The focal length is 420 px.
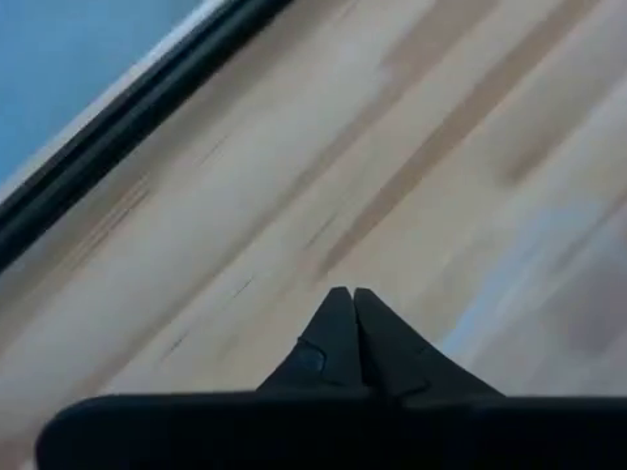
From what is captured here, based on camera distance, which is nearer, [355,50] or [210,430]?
[210,430]

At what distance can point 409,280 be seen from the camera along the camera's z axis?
0.801ft

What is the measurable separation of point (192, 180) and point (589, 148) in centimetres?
24.4

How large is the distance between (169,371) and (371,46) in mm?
238

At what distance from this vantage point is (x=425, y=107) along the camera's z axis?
0.868ft

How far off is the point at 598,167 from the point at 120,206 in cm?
29.3

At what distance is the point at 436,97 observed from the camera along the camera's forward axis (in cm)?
26.6

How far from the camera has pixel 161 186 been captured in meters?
0.27

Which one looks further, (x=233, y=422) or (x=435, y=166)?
(x=435, y=166)

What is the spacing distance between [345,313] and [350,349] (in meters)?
0.02

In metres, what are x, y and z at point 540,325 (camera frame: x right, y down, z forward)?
(0.127, 0.051, 0.234)

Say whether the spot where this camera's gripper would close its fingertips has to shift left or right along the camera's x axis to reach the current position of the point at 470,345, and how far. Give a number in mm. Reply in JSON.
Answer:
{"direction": "right", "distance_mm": 76}

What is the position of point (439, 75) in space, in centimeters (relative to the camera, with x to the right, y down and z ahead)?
(8.0, -10.2, 26.9)

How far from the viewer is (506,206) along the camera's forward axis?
248 mm

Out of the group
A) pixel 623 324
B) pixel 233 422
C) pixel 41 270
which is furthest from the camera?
pixel 41 270

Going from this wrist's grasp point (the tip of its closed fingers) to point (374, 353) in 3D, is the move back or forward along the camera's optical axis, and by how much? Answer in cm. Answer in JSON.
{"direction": "back", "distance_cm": 3.2}

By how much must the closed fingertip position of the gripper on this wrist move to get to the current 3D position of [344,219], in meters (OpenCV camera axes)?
(0.006, -0.029, 0.145)

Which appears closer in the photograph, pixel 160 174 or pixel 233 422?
pixel 233 422

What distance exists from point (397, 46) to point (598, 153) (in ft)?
0.46

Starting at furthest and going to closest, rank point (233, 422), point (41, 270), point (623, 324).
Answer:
point (41, 270) > point (623, 324) > point (233, 422)

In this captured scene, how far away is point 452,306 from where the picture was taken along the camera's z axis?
9.42 inches

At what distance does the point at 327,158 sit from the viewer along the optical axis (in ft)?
0.86

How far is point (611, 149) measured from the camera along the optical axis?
0.823 ft

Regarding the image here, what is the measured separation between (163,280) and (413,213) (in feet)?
0.51

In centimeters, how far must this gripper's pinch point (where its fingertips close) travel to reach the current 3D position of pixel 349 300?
1.3

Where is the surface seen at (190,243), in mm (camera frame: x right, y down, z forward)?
(-75, 5, 258)

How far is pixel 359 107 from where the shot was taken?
26.8 cm
